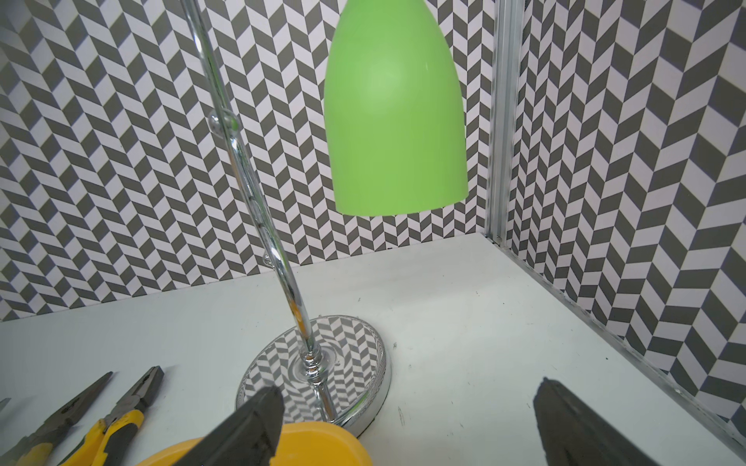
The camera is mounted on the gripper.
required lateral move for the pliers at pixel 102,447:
left
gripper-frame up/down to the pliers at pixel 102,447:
down by 15.2 cm
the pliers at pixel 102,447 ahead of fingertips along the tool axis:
6.0 cm
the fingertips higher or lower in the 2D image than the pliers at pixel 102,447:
higher
